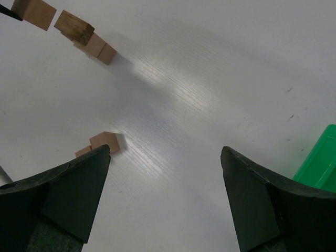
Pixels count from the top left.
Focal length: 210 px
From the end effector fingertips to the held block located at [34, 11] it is 233 mm.
